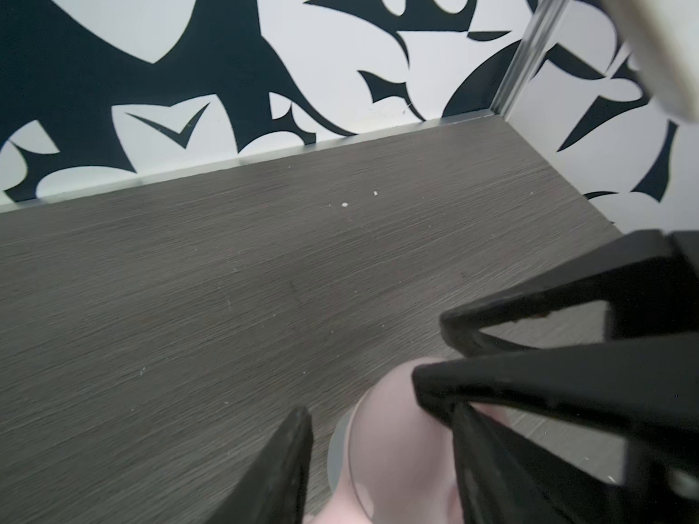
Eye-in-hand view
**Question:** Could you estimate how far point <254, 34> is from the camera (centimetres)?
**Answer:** 35.3 centimetres

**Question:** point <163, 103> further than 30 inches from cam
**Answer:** no

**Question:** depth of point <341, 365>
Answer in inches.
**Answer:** 11.8 inches

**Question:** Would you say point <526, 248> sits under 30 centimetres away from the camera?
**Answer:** no

